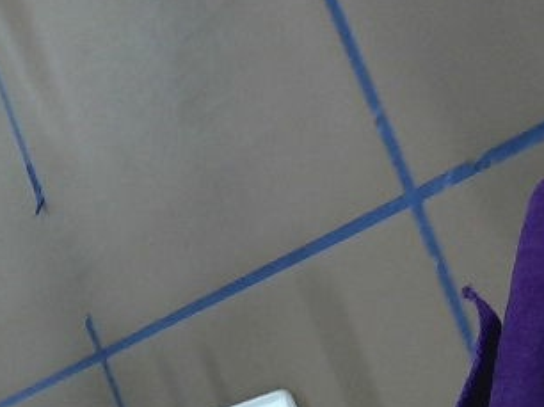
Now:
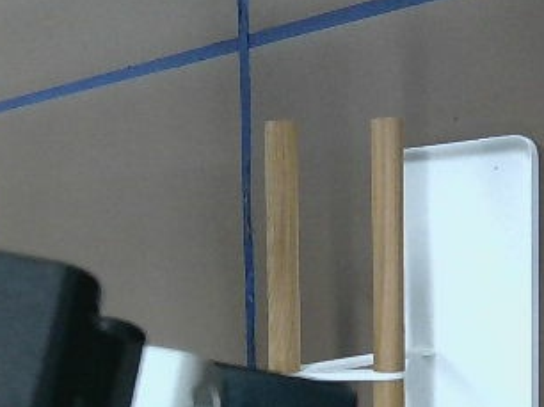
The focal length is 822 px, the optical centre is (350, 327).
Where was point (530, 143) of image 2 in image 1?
[285, 392]
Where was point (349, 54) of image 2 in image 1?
[166, 352]
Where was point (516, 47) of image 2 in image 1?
[255, 333]
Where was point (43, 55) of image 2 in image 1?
out of view
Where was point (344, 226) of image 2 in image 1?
out of view
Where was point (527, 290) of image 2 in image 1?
out of view
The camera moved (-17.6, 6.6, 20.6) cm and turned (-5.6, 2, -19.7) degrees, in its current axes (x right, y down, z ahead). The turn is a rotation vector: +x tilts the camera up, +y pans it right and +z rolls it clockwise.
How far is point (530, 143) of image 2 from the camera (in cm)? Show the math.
In image 1: (285, 392)
Lens distortion: small
With the camera's turn undone = (285, 392) rotated by (5.6, -2, 19.7) degrees = (252, 283)
Parallax in x = 252 - 530 = -278 px
Pixels from centre = 252 - 350 = -98 px
Depth = (focal length · move right - pixels from centre · move ahead) / parallax = (822 · (-17.6) - (-98) · 20.6) / (-278) = (-14467.2 - (-2018.8)) / (-278) = -12448.4 / (-278) = 44.8 cm
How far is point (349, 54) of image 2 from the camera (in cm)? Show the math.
In image 1: (166, 352)
Lens distortion: small
With the camera's turn undone = (166, 352) rotated by (5.6, -2, 19.7) degrees = (151, 204)
Parallax in x = 151 - 349 = -198 px
Pixels from centre = 151 - 350 = -199 px
Depth = (focal length · move right - pixels from centre · move ahead) / parallax = (822 · (-17.6) - (-199) · 20.6) / (-198) = (-14467.2 - (-4099.4)) / (-198) = -10367.8 / (-198) = 52.4 cm
